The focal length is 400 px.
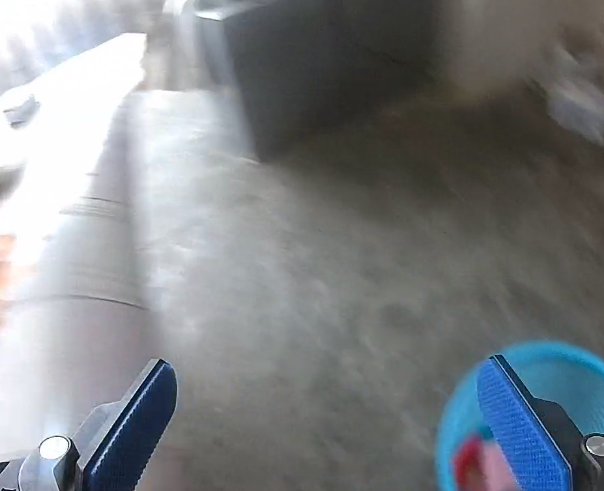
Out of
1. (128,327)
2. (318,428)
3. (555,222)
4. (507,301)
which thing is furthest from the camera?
(555,222)

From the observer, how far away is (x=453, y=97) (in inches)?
42.36

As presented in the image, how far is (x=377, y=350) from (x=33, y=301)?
0.546 metres

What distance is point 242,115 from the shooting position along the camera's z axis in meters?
0.905

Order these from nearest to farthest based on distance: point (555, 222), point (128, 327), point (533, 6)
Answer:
point (128, 327), point (555, 222), point (533, 6)

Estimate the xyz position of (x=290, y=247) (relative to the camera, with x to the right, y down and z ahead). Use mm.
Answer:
(-22, 4, 814)

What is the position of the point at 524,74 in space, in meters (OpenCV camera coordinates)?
(0.707, -0.562, 1.065)

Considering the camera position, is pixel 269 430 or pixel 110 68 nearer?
pixel 110 68

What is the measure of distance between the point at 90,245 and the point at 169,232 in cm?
68.3

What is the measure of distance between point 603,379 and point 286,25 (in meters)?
0.863

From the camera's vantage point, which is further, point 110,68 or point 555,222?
point 555,222

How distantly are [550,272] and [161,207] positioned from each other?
902 mm

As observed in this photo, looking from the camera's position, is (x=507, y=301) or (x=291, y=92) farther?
(x=291, y=92)

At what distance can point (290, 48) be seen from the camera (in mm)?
832

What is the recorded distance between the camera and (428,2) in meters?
0.914

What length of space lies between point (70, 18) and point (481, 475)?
2314 millimetres

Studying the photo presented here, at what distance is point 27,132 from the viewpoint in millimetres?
359

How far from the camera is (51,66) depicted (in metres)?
1.652

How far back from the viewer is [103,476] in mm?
65

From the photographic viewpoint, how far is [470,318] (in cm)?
64.5

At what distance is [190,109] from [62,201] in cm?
111.5

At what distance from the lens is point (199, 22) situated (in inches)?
31.06

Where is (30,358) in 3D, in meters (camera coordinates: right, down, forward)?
(-0.151, 0.060, 0.177)
